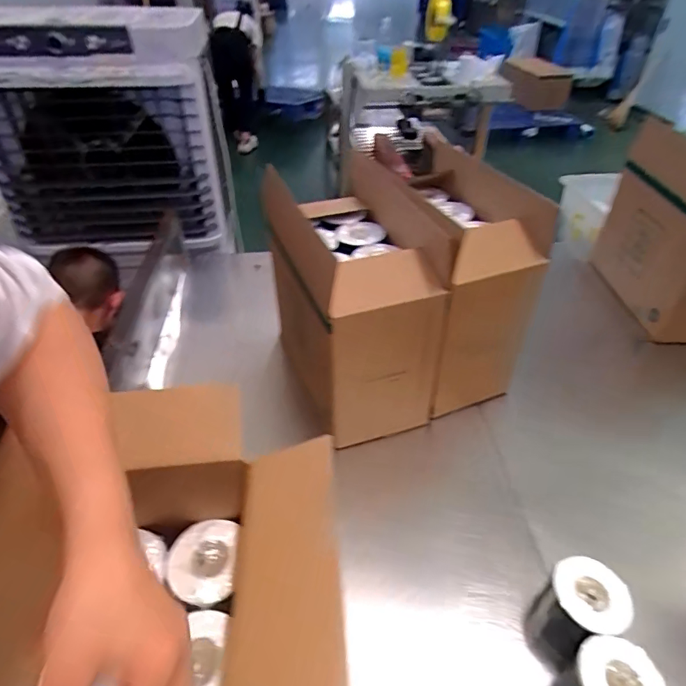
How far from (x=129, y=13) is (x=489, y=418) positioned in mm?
1224

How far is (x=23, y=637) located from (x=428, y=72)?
235.5cm

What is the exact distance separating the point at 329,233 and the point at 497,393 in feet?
1.63

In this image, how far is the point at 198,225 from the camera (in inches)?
61.33

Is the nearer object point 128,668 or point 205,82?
point 128,668

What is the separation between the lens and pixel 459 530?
0.81 metres

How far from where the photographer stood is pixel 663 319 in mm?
1138

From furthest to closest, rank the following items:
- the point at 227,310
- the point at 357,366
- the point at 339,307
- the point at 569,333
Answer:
the point at 227,310
the point at 569,333
the point at 357,366
the point at 339,307

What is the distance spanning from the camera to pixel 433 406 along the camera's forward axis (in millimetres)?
934

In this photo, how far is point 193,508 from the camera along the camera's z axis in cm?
55.8

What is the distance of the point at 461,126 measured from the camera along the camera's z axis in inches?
87.85

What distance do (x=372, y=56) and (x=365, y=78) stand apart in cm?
31.7

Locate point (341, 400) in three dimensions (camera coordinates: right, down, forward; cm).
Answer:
(-0.3, 10.3, 85.5)

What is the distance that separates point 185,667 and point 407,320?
1.783 feet

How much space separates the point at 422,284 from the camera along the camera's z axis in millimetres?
738

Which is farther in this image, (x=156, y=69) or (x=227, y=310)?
(x=227, y=310)

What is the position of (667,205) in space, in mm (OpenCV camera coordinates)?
(748, -317, 1092)

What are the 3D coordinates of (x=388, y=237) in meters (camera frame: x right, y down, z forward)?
(0.084, -0.194, 0.874)

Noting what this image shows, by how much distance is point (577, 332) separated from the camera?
1.29 meters

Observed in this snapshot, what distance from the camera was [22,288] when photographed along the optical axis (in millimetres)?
332

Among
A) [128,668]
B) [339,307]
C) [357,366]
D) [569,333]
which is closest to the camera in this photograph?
[128,668]

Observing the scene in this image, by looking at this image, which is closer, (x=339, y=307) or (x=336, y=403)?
(x=339, y=307)

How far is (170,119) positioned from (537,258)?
106.9cm
